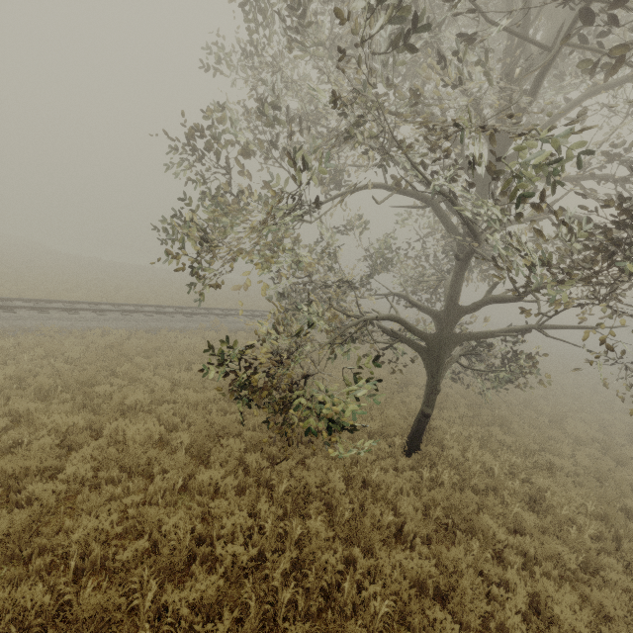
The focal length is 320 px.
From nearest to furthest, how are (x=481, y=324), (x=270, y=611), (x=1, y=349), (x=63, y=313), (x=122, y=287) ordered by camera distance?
1. (x=270, y=611)
2. (x=1, y=349)
3. (x=63, y=313)
4. (x=122, y=287)
5. (x=481, y=324)

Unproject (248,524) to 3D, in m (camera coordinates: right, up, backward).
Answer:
(-1.20, -3.70, -5.62)

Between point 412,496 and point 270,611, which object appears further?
point 412,496

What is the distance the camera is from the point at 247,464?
768cm

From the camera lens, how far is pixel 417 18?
391 centimetres

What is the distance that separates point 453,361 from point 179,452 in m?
8.09

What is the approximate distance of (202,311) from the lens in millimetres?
20906

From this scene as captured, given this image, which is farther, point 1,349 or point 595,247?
point 1,349

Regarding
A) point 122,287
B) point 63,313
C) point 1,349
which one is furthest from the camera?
point 122,287

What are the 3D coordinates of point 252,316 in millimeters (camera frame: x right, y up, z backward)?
(-4447, 34, -22062)

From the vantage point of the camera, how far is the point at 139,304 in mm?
18266

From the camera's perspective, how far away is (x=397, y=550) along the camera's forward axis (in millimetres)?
5574

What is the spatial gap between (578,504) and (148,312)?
19013 millimetres

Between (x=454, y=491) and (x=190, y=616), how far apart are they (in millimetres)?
6342

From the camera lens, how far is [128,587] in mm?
4395

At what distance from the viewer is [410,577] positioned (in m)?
5.39

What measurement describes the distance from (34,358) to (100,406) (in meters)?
3.42

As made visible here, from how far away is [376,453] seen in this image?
30.0 ft

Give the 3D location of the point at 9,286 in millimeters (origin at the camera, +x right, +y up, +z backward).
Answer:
(-17723, 1741, -18266)

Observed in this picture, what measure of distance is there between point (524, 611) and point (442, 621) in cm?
184

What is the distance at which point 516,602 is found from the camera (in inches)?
208

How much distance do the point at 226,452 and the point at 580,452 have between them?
12169 mm

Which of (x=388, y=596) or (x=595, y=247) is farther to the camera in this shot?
(x=595, y=247)
